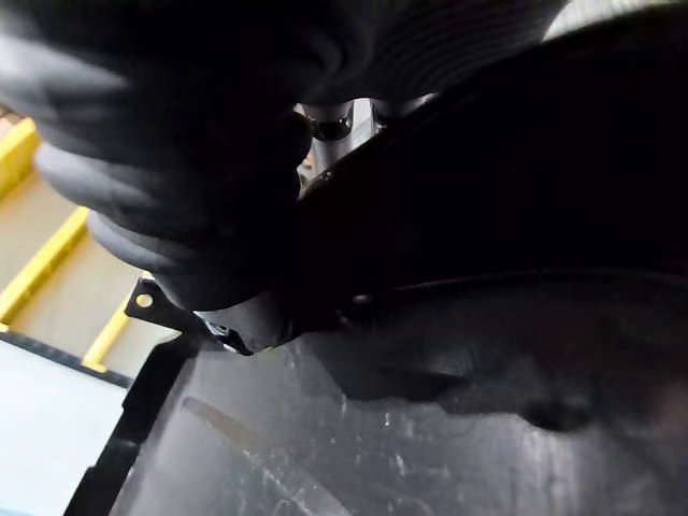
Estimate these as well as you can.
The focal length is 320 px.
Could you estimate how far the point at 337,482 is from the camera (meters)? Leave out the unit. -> 0.072
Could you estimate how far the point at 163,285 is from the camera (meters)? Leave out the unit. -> 0.063
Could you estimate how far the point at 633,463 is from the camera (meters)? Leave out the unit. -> 0.040
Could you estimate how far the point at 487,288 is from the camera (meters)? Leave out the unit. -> 0.069
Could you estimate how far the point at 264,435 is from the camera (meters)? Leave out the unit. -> 0.099
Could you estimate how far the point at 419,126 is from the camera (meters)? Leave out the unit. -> 0.061
